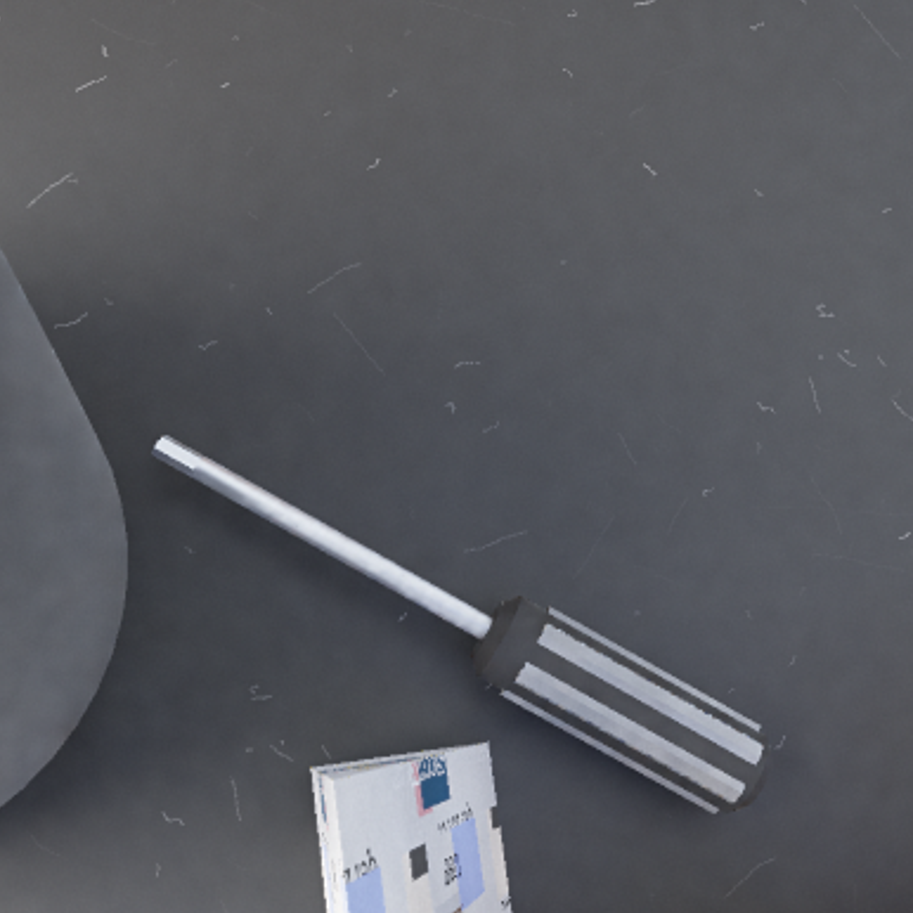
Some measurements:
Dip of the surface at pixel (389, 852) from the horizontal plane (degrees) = 68
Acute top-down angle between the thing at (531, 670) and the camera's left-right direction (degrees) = 28
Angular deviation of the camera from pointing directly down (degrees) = 17
